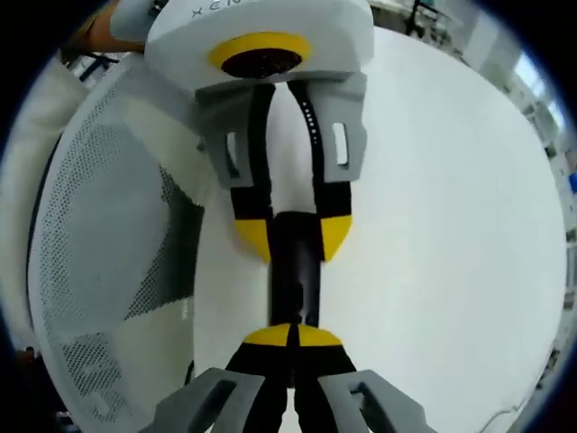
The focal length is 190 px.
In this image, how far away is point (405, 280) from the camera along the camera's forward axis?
0.15 meters

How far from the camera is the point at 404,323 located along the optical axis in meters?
0.14

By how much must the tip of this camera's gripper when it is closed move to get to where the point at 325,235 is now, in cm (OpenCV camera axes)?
(1.3, -5.2, 0.2)

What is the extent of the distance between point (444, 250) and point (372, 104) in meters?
0.20

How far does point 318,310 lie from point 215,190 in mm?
150

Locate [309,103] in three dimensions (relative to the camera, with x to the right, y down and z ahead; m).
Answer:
(0.011, -0.068, 0.085)

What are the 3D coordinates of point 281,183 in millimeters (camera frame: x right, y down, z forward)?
(-8, -45, 178)

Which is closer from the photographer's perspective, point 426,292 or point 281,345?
point 281,345

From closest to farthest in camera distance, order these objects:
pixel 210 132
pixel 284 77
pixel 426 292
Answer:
1. pixel 284 77
2. pixel 210 132
3. pixel 426 292

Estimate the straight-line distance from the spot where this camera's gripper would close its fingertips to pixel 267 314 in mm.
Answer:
45

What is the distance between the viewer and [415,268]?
0.493ft

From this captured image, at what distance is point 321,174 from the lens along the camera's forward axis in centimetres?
10.8

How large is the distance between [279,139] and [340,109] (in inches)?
4.58

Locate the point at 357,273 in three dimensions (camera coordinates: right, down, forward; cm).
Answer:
(5.8, 3.7, 15.5)

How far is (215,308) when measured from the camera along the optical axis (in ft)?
0.52

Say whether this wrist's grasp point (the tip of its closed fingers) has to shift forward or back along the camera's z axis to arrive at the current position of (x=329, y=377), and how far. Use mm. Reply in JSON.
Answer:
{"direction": "back", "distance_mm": 76}

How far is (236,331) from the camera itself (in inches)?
6.04

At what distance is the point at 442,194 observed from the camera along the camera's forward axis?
0.16 m

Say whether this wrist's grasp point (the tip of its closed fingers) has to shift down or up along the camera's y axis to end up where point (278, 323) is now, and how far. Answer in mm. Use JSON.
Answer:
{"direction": "down", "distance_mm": 20}

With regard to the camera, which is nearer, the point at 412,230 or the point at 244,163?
the point at 244,163

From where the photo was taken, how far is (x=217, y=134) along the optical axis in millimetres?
96

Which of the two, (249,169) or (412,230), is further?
(412,230)

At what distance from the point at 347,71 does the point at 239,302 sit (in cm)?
18.0

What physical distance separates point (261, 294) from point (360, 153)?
0.437 feet

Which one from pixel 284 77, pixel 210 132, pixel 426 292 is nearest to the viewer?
pixel 284 77

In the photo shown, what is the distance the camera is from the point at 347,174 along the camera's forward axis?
0.348ft

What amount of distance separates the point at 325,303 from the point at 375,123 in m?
0.20
